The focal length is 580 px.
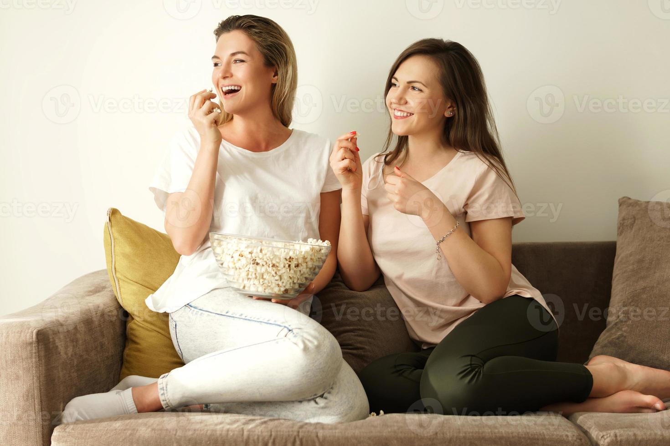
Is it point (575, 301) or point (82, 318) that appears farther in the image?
point (575, 301)

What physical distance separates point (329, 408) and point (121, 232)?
2.50ft

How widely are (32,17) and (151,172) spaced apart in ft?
2.11

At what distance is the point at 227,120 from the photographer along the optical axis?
1.67 m

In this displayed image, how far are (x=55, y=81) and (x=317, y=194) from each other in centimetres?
104

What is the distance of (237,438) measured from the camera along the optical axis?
112cm

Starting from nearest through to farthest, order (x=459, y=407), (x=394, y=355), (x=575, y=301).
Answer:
(x=459, y=407) → (x=394, y=355) → (x=575, y=301)

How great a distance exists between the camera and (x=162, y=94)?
196 cm

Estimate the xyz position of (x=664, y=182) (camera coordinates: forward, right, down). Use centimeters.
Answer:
(199, 114, -14)

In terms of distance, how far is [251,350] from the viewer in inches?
48.7

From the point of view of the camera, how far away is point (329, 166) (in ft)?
5.49

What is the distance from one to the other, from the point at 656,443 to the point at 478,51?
1.33m

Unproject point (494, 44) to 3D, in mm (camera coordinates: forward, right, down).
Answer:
(1960, 544, -609)

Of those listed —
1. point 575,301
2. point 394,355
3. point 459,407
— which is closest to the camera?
point 459,407

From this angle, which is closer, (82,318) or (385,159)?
(82,318)

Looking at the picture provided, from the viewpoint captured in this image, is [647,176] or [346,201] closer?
[346,201]

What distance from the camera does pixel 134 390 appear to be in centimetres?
128

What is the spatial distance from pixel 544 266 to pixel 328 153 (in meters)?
0.78

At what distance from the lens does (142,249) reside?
1.58 meters

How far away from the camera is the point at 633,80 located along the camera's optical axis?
6.48 feet

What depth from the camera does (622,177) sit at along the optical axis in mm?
2004

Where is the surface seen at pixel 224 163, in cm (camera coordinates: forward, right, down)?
(154, -30, -16)

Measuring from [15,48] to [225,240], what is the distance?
122cm
